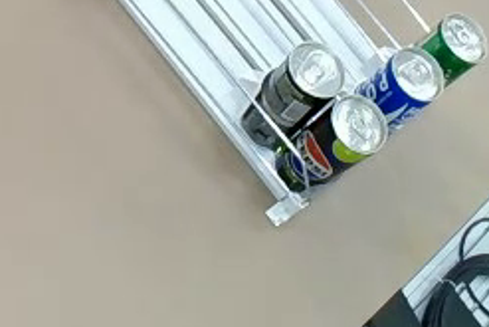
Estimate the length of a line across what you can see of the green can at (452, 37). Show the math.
True size ≈ 4.8 cm
Edge pixels: (441, 21), (471, 66)
Size in pixels = √((471 − 441)² + (66 − 21)²) = 54 px
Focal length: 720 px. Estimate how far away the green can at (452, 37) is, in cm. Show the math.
Depth = focal length × true size ÷ size in pixels = 720 × 4.8 ÷ 54 = 64.0 cm
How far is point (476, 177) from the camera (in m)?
0.76
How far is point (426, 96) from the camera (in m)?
0.58
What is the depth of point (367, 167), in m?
0.71
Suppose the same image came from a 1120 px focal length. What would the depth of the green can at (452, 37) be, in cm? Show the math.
Depth = focal length × true size ÷ size in pixels = 1120 × 4.8 ÷ 54 = 99.6 cm
